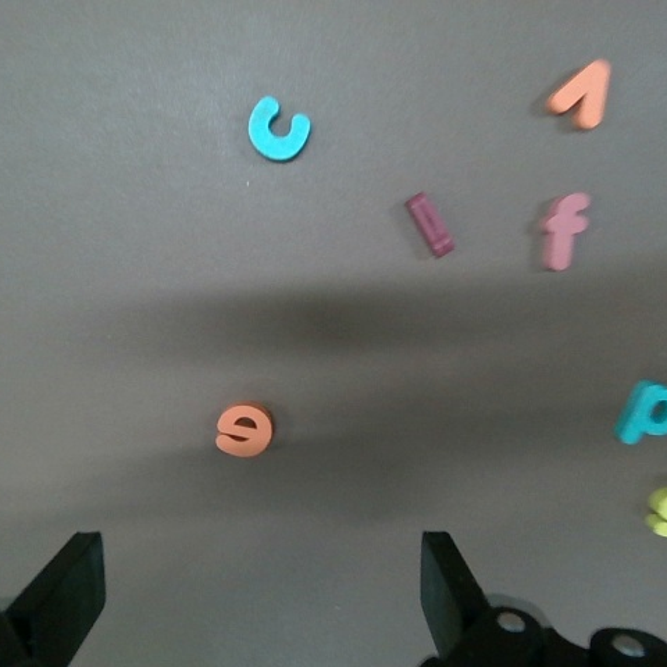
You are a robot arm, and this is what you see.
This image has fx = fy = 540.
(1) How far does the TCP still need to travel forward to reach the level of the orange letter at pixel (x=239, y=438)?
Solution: Roughly 9.0 cm.
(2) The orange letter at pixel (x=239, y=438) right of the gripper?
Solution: No.
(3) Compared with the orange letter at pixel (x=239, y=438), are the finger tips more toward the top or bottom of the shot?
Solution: Bottom.
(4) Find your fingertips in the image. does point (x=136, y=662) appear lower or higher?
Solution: Lower.
